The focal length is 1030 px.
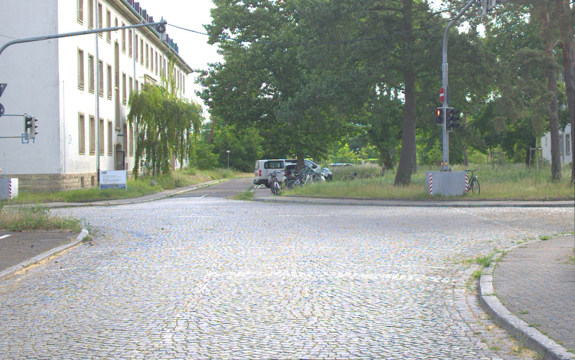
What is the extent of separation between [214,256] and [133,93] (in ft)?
176

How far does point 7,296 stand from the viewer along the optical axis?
498 inches

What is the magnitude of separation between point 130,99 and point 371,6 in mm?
29598

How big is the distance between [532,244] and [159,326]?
1088 cm

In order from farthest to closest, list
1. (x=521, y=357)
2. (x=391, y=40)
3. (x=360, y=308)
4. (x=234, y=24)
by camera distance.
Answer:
(x=234, y=24) → (x=391, y=40) → (x=360, y=308) → (x=521, y=357)

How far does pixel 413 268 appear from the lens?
49.2ft

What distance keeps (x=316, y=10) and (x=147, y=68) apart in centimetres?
3157

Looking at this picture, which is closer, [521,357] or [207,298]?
[521,357]

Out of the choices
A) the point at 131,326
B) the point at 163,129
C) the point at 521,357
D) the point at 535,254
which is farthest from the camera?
the point at 163,129

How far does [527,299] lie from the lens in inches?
438

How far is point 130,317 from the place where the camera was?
10288 mm

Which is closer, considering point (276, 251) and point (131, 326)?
point (131, 326)

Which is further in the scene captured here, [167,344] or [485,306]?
[485,306]

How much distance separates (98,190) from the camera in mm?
47427

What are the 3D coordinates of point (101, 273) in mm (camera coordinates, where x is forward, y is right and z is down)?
(14671, -2635, 1374)

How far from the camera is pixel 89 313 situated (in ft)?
34.9

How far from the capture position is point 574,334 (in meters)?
8.74

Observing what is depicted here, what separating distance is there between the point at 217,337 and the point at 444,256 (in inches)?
339

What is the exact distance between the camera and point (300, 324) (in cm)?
975

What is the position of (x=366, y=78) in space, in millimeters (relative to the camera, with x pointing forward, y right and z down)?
(42704, 3373, -4054)

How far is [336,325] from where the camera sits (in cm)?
979

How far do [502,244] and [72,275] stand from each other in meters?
8.63

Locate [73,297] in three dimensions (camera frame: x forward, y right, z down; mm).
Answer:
(12001, -2481, 1404)
